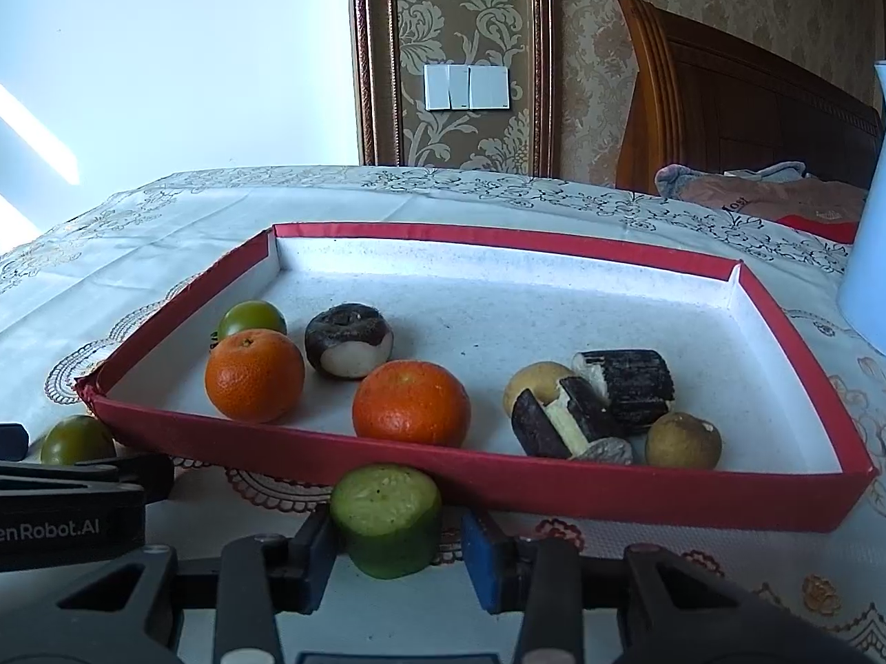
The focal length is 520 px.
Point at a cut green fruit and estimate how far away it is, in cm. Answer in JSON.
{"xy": [384, 508], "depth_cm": 14.5}
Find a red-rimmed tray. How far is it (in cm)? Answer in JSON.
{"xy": [483, 303], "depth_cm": 29.5}
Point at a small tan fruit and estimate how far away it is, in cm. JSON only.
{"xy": [679, 440], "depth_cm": 16.2}
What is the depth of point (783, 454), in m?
0.181
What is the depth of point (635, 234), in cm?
40.0
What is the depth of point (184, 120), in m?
0.784
